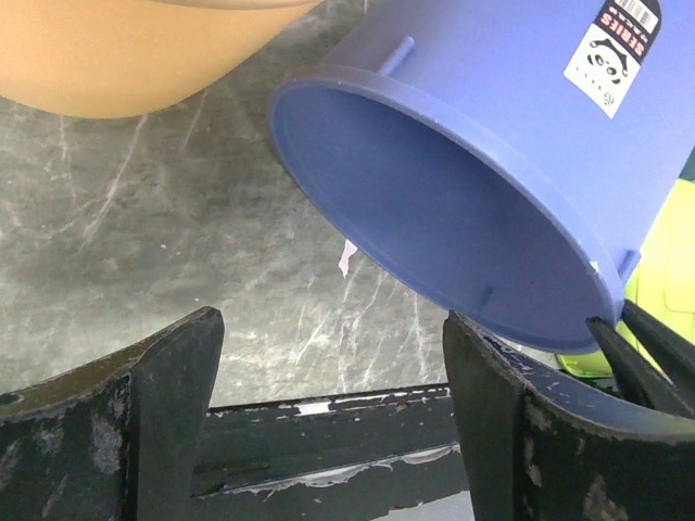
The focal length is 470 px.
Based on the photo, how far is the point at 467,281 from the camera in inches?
13.89

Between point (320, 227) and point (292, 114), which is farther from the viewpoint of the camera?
point (320, 227)

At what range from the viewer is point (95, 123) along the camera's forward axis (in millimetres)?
300

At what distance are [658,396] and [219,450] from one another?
11.45 inches

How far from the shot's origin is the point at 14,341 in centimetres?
28.3

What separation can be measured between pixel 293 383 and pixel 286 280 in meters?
0.086

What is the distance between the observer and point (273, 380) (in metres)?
0.375

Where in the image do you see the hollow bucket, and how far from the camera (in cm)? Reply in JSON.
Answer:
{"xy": [500, 140], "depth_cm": 18.1}

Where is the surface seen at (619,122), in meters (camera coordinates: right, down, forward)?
(0.120, -0.061, 0.205)

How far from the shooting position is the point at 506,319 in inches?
12.74

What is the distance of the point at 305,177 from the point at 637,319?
0.233 m

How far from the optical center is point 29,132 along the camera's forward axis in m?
0.282

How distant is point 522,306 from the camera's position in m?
0.315

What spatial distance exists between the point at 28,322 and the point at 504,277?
0.313m

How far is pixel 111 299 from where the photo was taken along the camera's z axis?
1.017 feet

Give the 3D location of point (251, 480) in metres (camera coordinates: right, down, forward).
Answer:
(-0.075, 0.173, 0.365)

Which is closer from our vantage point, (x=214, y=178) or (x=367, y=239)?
(x=214, y=178)

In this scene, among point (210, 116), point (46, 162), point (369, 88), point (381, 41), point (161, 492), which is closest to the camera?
point (161, 492)
